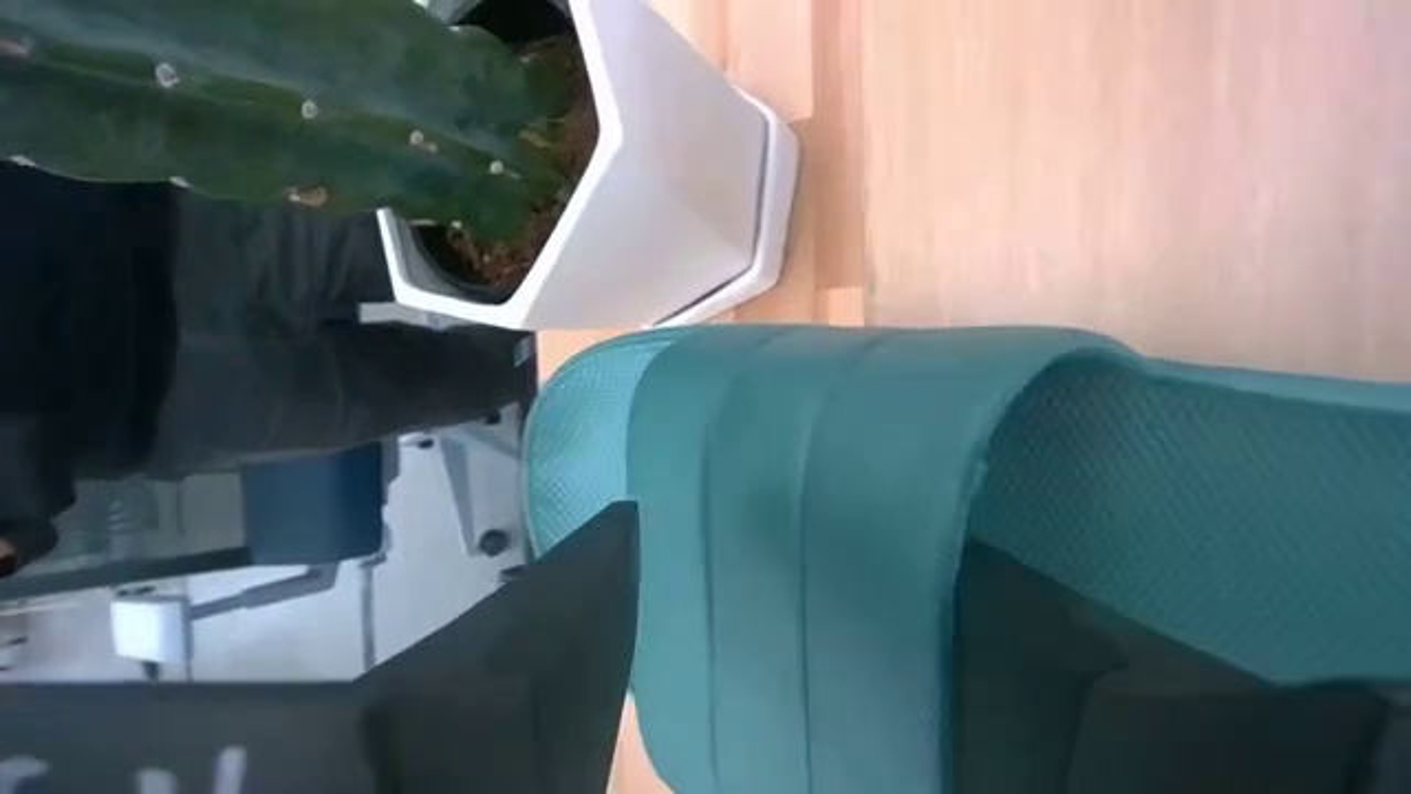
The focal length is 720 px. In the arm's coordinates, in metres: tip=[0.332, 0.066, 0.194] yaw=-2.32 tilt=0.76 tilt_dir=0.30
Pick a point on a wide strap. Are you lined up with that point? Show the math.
Wide strap: at (816, 530)
Where the gripper would land if lowered vertically: (785, 519)
Error right in the picture ≈ 0.006 m
Error up in the picture ≈ -0.001 m
Picture right, in the arm's axes = (cos(yaw), sin(yaw)) = (cos(-2.32), sin(-2.32)) = (-0.681, -0.732)
Picture up, in the arm's axes = (-sin(yaw), cos(yaw)) = (0.732, -0.681)
Move = error right * picture right + error up * picture up = 0.006 * (-0.681, -0.732) + (-0.001) * (0.732, -0.681) = (-0.005, -0.004) m
Goal = tip + move = (0.332, 0.066) + (-0.005, -0.004) = (0.327, 0.062) m
Distance to move = sqrt((-0.005)^2 + (-0.004)^2) = 0.006 m
Lined up (within 0.02 m)? 0.006 < 0.02, so yes
